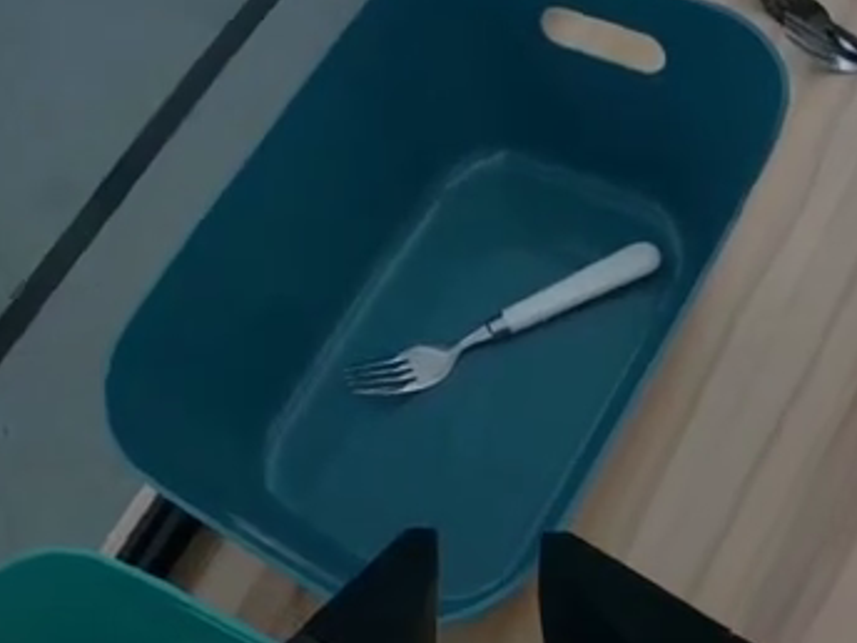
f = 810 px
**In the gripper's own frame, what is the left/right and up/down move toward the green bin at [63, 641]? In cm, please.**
The gripper should go 16.1 centimeters left and 13.6 centimeters down.

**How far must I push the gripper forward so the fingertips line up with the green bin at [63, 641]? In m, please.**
The green bin at [63, 641] is 0.184 meters ahead.

